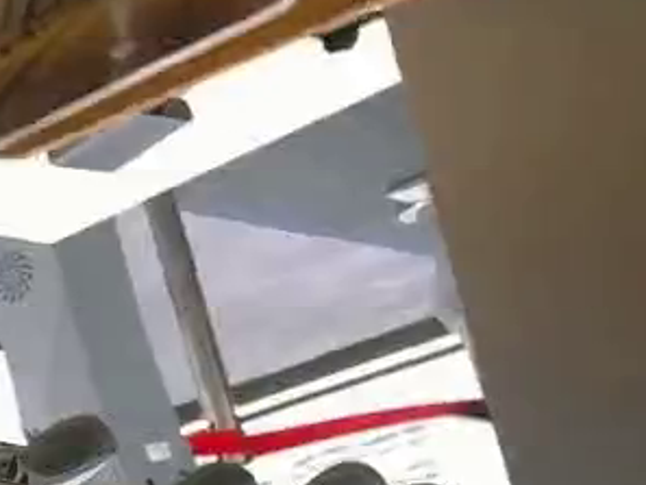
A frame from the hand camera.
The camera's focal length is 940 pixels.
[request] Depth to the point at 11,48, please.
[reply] 15.0 cm.
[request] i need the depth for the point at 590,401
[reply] 27.9 cm.
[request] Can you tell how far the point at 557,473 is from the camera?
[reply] 27.5 cm.
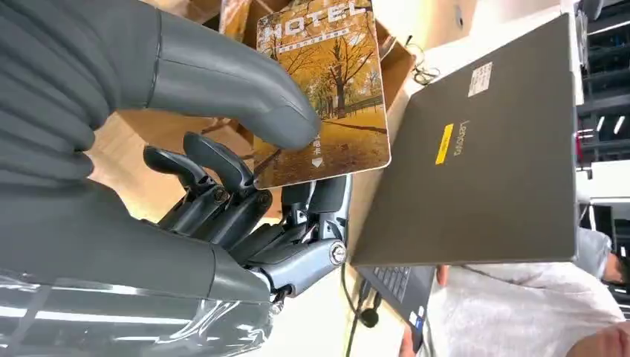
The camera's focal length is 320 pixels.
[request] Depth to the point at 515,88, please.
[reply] 39.9 cm.
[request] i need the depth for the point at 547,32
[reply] 41.3 cm.
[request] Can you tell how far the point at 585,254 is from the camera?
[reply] 187.6 cm.
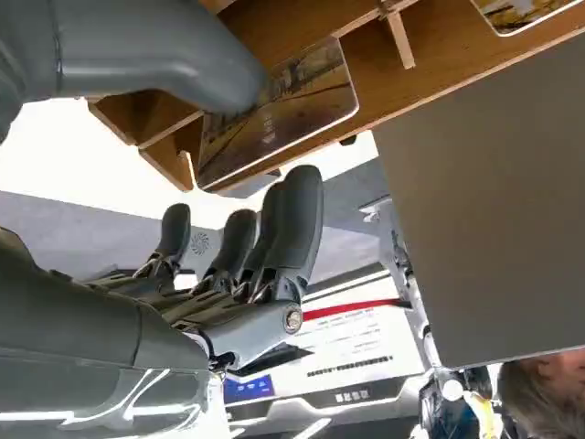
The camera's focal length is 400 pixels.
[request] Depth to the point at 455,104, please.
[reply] 30.5 cm.
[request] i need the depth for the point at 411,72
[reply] 14.0 cm.
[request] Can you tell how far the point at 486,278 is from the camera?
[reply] 25.0 cm.
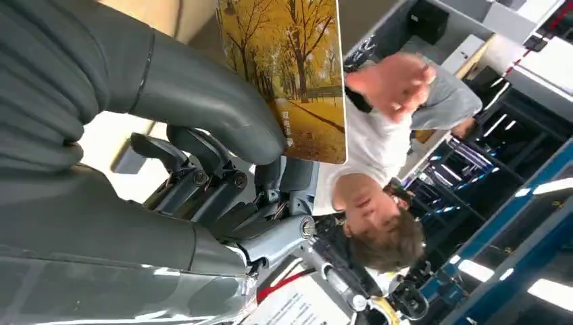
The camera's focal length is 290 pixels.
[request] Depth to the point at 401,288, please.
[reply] 191.3 cm.
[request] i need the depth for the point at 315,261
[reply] 194.5 cm.
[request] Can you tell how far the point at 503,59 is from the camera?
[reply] 245.2 cm.
